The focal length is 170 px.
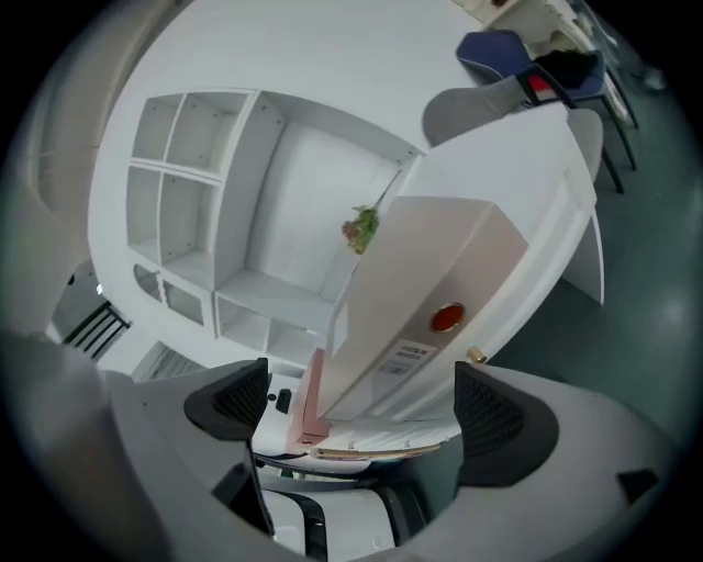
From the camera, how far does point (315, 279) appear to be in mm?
822

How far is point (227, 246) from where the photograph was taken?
543 mm

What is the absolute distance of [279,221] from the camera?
676 millimetres

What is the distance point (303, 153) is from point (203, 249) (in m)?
0.714

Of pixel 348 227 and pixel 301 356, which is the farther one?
pixel 301 356

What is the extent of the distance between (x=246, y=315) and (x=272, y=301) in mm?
341

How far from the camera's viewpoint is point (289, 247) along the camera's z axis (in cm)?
73.7

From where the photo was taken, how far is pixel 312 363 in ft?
1.443

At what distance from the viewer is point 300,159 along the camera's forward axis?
558 mm

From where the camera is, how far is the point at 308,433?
26.0 centimetres

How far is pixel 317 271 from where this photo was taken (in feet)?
2.631

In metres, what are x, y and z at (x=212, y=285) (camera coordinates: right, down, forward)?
(-0.555, 0.013, 0.533)

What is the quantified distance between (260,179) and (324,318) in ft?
2.147

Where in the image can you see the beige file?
(424, 296)

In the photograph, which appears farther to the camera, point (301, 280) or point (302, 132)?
point (301, 280)

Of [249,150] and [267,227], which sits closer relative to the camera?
[249,150]

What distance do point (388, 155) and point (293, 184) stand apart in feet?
1.283

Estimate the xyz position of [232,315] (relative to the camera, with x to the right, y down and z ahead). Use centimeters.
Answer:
(-65.1, 17.6, 76.1)
